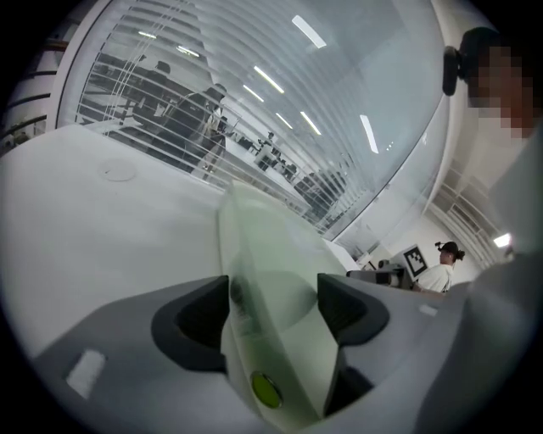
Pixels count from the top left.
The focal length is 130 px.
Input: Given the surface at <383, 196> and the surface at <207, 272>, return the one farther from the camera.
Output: the surface at <383, 196>
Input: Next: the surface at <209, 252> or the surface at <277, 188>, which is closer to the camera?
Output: the surface at <209, 252>
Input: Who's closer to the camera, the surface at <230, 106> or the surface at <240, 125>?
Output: the surface at <230, 106>
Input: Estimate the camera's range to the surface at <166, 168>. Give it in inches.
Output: roughly 7.9 in
